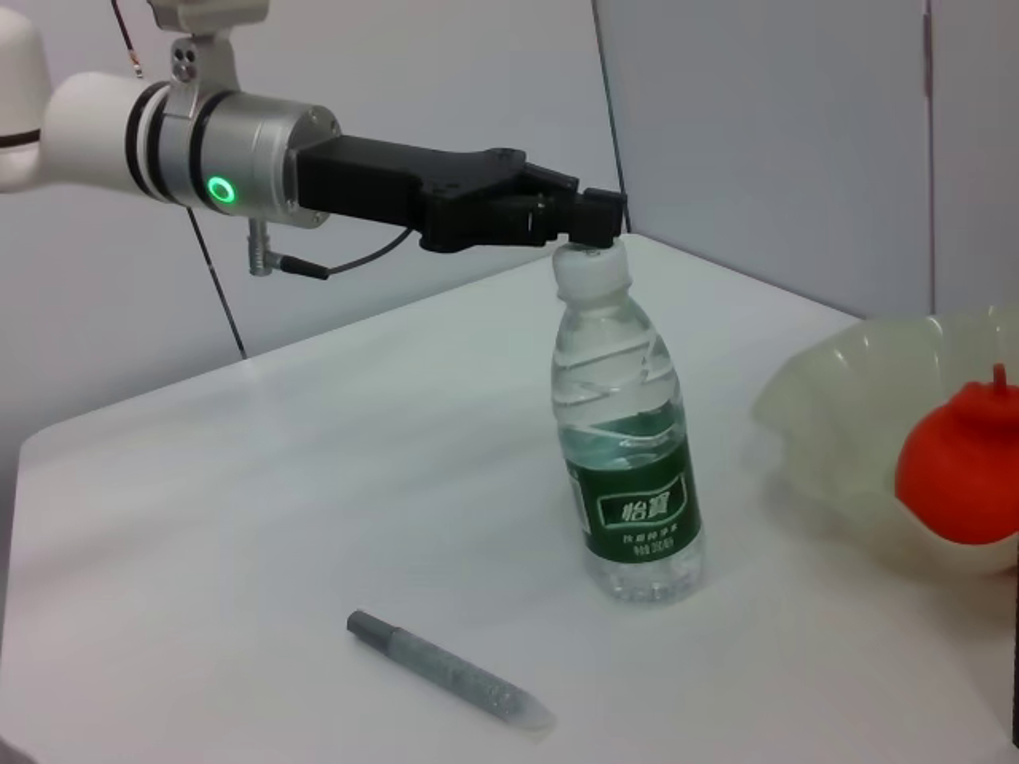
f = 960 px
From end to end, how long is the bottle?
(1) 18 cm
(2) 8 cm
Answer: (1) 18 cm
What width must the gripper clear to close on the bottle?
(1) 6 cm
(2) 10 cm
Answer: (1) 6 cm
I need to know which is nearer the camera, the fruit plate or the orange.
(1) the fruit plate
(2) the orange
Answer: (2) the orange
